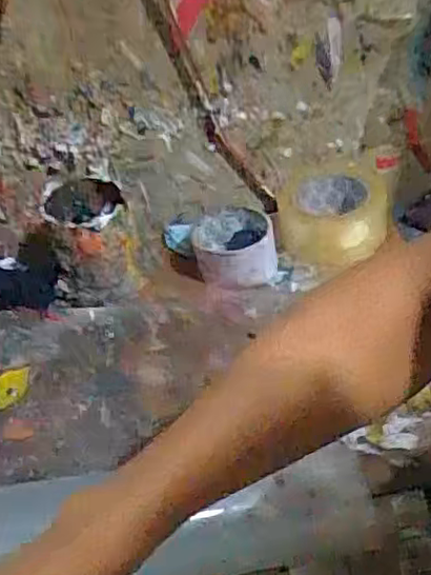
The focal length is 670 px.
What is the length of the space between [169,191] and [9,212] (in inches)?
6.87

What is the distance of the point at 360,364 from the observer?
1.156 feet

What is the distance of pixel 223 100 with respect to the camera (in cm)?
73.6

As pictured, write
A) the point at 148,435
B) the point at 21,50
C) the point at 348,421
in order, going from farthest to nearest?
the point at 21,50
the point at 148,435
the point at 348,421

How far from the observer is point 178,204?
0.813 meters

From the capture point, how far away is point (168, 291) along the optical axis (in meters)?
0.714

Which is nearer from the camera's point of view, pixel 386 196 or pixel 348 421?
pixel 348 421

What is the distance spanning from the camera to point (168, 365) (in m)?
0.643

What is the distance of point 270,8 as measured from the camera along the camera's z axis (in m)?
0.696

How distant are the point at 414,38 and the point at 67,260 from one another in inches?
16.06

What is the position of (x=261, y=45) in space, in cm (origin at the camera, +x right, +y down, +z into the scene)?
(5.0, -23.6, 71.7)

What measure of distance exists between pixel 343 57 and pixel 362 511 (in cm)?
46.0

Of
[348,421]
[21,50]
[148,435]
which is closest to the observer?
[348,421]

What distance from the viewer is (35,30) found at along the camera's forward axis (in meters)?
0.687

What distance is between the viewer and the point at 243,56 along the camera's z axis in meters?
0.722

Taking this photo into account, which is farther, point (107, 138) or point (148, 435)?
point (107, 138)

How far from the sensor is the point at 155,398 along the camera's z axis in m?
0.615

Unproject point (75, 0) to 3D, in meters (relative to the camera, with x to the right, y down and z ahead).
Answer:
(-0.123, -0.257, 0.690)

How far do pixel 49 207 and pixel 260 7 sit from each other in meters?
0.281

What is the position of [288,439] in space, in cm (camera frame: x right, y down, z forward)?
(3.9, 8.2, 34.8)

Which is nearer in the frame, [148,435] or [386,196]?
[148,435]

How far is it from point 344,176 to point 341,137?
4.4 cm

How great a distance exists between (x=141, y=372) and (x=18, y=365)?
0.120m
